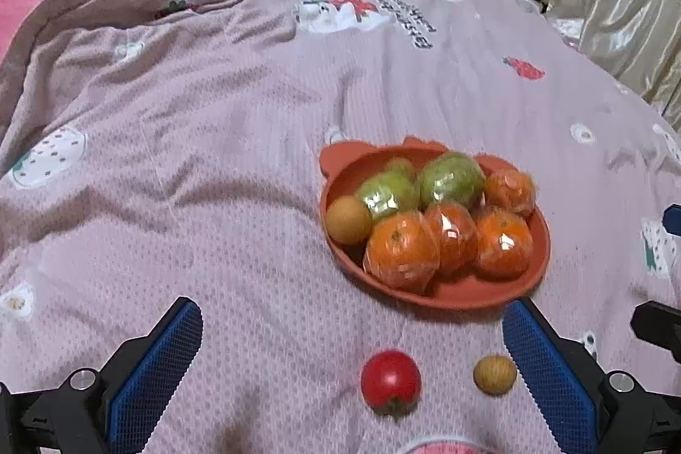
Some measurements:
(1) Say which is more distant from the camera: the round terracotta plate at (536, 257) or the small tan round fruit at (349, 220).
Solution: Of the round terracotta plate at (536, 257) and the small tan round fruit at (349, 220), the one sitting further away is the round terracotta plate.
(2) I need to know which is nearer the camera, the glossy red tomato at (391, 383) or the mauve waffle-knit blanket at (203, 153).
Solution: Out of the glossy red tomato at (391, 383) and the mauve waffle-knit blanket at (203, 153), closest to the camera is the glossy red tomato.
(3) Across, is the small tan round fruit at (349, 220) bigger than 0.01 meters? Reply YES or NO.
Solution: YES.
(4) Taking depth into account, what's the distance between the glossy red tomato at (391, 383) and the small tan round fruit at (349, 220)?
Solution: The segment joining the glossy red tomato at (391, 383) and the small tan round fruit at (349, 220) has a length of 0.08 meters.
